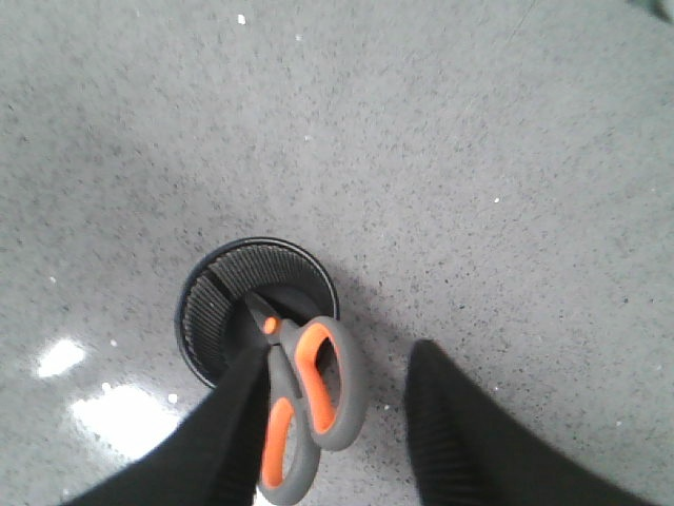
**Question:** How far does pixel (633, 317) lie from the point of view of this shot?
**Answer:** About 0.376 m from the camera.

**Question:** Is distance camera to pixel (300, 64) smaller than 0.2 m?
**Answer:** no

**Question:** Which is closer to the camera if you compare pixel (319, 97) and pixel (196, 323)?
**Answer:** Pixel (196, 323) is the nearer one.

**Question:** How much distance separates the camera from pixel (291, 117)?
**Answer:** Looks like 0.422 m.

**Question:** How far does pixel (199, 92) lie from the point of view of this shot?
**Answer:** Depth: 0.428 m.

**Question:** How far away does pixel (150, 268) sit from the point where this was shot?
**Answer:** 0.379 m, roughly.

**Question:** How distant is pixel (633, 317) from pixel (300, 64)?
**Answer:** It's about 0.326 m.

